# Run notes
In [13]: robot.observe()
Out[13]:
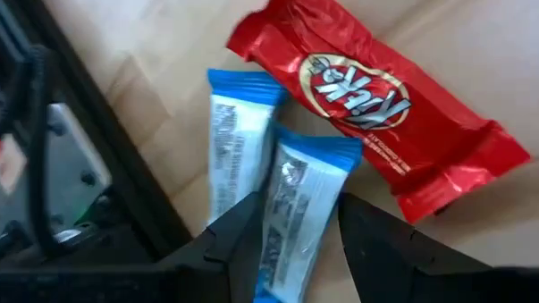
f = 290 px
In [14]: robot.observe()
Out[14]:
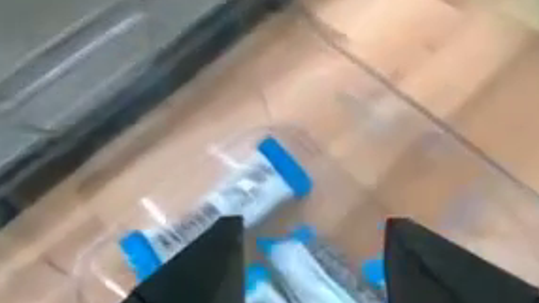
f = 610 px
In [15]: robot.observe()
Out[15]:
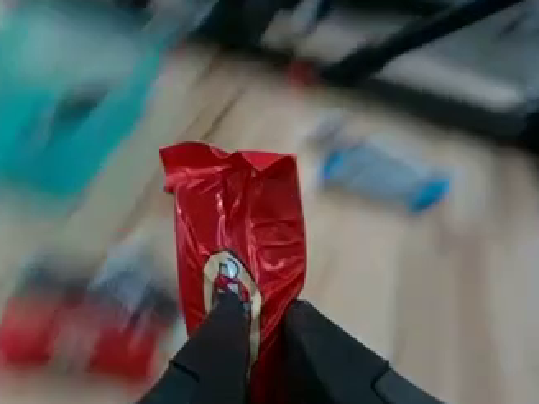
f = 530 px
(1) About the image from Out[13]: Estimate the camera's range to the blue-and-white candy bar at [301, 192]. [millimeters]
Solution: 100mm
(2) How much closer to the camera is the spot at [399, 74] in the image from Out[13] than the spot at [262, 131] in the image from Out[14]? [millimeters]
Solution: 244mm
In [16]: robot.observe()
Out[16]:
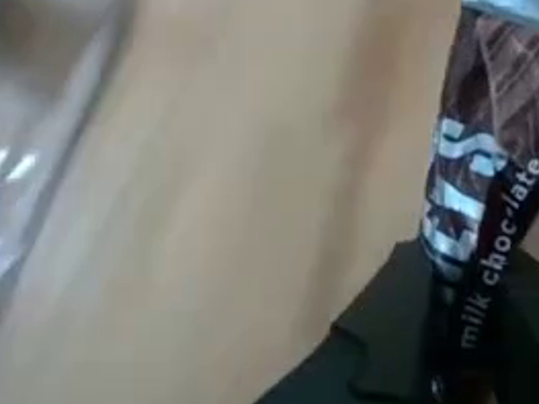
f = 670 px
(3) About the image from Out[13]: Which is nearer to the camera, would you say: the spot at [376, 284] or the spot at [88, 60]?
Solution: the spot at [376, 284]
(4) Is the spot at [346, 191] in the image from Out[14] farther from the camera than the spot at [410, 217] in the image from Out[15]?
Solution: no
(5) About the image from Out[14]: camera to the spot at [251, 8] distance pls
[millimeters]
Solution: 362mm
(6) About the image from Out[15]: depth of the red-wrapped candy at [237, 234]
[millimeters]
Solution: 106mm
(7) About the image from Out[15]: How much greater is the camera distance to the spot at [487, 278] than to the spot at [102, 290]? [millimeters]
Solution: 118mm
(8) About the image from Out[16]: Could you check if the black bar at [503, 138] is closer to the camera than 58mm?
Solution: no
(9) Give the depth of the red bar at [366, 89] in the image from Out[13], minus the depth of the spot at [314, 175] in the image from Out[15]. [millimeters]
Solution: -374mm
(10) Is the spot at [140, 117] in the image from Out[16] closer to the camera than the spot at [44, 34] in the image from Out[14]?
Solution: yes
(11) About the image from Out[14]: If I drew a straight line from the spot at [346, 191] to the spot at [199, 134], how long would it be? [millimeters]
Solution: 89mm
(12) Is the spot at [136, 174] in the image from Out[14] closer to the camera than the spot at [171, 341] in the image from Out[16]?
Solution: no
